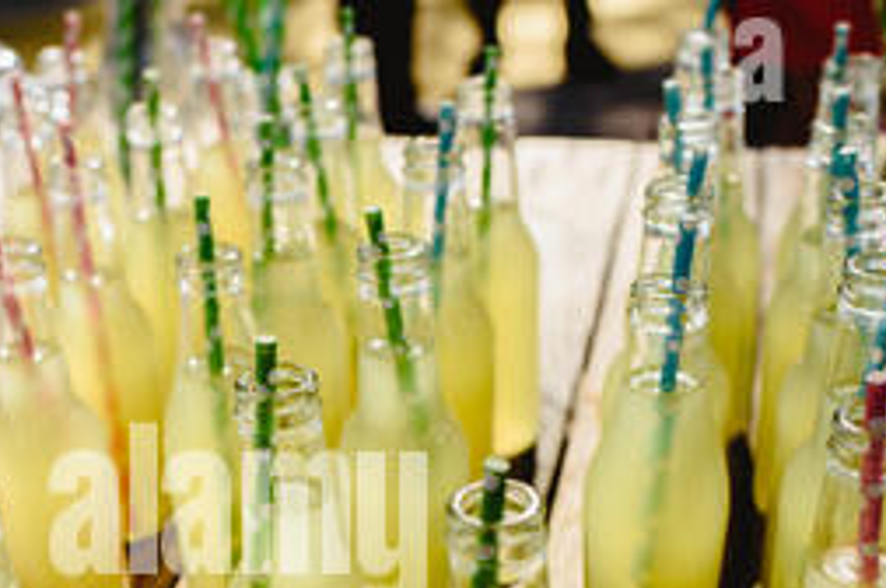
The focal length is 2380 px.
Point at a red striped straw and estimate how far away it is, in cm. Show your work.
Location: (873, 474)
Endpoints: (866, 582), (880, 365)
Size in pixels = sqrt((880 - 866)^2 + (582 - 365)^2) = 217 px
Actual size ≈ 6.3 cm
Depth = focal length * actual size / size in pixels = 2380 * 6.3 / 217 = 69.1 cm
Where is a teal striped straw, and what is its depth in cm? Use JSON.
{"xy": [663, 453], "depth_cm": 84.0}
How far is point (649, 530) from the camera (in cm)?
85.1
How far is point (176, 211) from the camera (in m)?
1.070
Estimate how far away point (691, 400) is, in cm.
83.8
